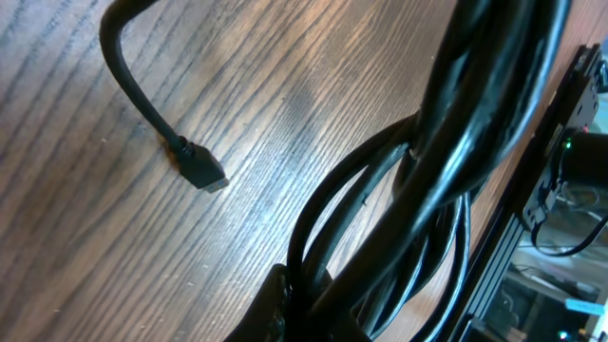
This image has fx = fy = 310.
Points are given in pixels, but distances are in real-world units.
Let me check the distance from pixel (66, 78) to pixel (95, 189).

5.0 cm

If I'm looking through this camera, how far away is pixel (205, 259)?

18.2 cm

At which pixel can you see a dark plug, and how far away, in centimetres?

(201, 171), 16.5 cm

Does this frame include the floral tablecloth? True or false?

false

